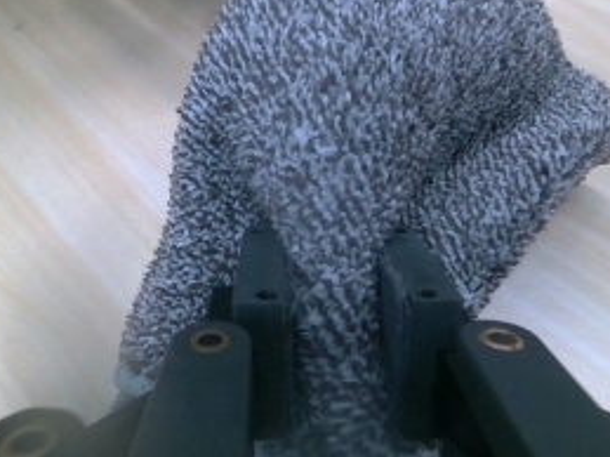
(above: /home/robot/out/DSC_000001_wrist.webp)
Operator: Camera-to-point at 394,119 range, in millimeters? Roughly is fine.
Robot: 92 mm
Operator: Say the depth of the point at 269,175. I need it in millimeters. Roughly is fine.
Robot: 94 mm
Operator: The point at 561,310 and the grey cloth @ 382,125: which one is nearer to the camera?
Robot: the grey cloth @ 382,125
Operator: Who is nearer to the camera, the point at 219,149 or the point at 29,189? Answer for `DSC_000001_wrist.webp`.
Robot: the point at 219,149
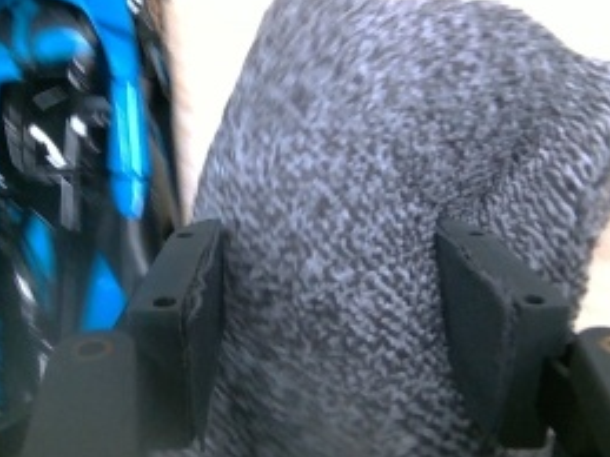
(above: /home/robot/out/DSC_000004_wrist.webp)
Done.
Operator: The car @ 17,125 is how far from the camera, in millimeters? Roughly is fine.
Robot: 112 mm
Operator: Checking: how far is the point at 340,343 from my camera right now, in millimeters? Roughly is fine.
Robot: 90 mm
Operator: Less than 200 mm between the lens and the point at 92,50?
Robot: yep
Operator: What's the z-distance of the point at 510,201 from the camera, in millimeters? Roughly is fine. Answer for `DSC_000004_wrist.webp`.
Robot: 98 mm
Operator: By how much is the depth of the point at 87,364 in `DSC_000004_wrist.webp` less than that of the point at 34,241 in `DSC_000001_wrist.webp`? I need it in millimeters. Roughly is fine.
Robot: 115 mm
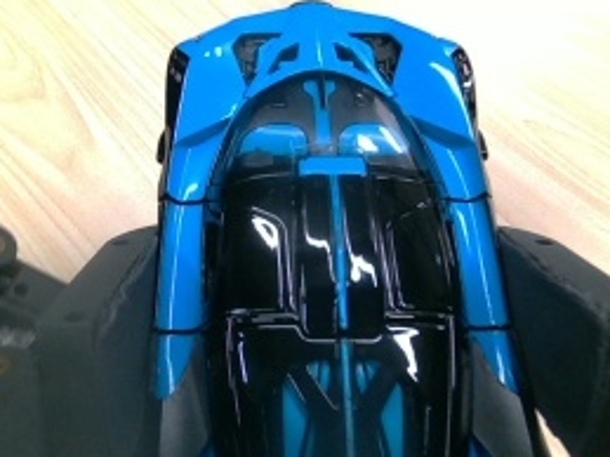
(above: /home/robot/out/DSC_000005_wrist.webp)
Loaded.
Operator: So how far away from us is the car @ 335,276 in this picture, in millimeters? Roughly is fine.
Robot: 79 mm
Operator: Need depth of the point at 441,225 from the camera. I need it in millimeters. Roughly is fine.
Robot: 86 mm
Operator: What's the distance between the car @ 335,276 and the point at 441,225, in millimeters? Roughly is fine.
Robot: 21 mm
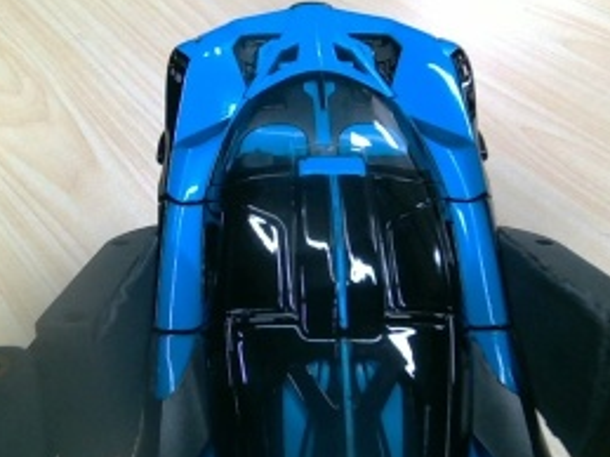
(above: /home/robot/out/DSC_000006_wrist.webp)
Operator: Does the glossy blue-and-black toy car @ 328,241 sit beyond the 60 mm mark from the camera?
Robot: yep
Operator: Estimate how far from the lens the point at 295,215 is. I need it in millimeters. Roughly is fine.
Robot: 79 mm
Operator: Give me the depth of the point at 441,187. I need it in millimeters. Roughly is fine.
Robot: 87 mm
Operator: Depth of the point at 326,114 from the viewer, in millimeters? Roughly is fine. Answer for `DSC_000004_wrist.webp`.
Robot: 96 mm
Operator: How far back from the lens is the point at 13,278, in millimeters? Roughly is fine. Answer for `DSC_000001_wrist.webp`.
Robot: 172 mm
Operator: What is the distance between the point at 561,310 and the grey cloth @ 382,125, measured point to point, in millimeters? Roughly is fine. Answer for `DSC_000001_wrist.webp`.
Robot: 92 mm
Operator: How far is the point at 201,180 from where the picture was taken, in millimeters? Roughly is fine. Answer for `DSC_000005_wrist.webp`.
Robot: 87 mm
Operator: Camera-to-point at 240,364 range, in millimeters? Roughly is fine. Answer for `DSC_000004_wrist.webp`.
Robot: 91 mm
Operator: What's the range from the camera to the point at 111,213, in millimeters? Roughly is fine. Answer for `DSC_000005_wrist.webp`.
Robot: 222 mm
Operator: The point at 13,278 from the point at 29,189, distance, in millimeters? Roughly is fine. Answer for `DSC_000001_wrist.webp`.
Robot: 34 mm
